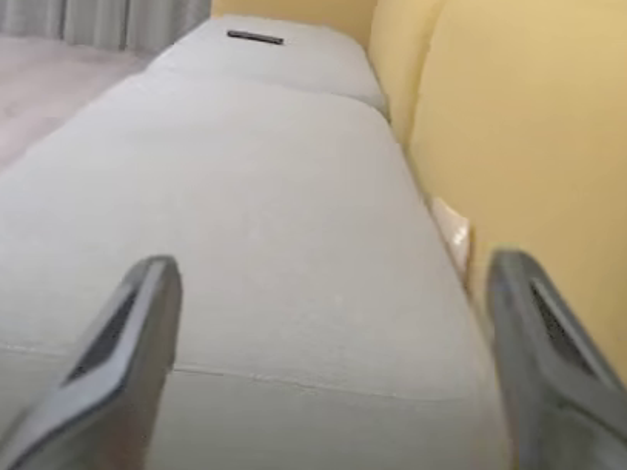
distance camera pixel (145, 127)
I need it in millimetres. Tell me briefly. Measured from the camera, pixel (145, 127) is 1056 mm away.
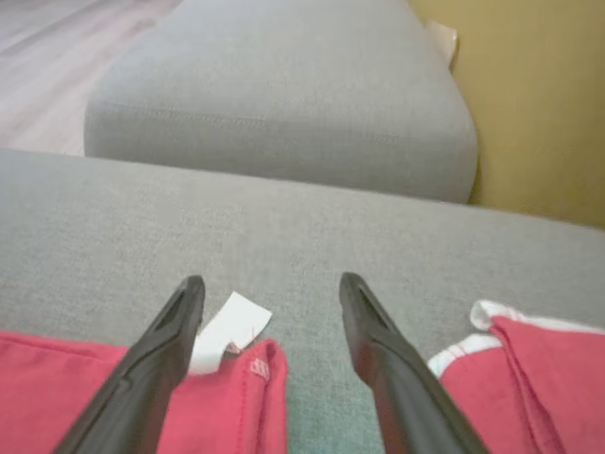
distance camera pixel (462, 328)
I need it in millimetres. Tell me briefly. Measured from the camera, pixel (462, 328) is 193 mm away.
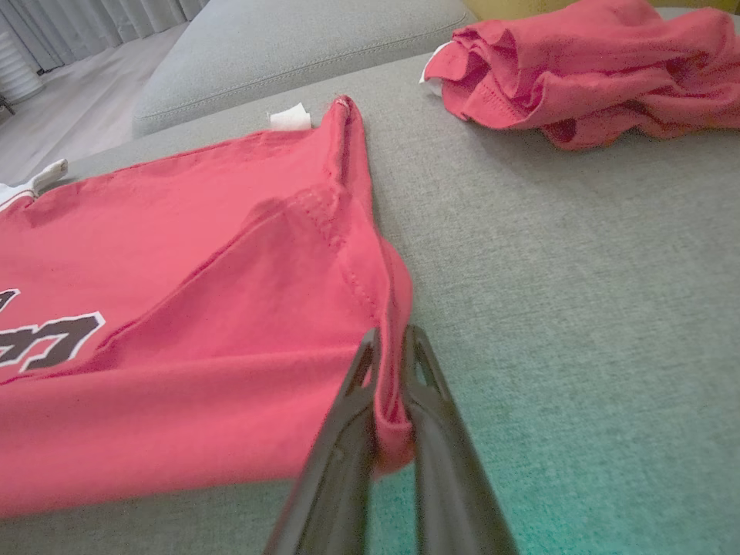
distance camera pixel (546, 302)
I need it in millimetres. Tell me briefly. Measured from the camera, pixel (546, 302) is 138 mm away.
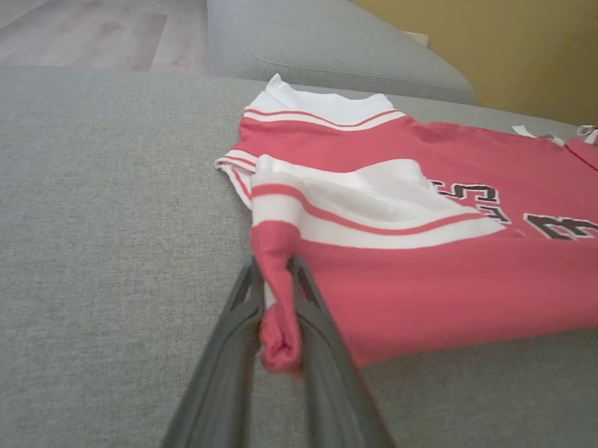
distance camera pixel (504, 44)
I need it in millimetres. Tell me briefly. Measured from the camera, pixel (504, 44) is 723 mm away.
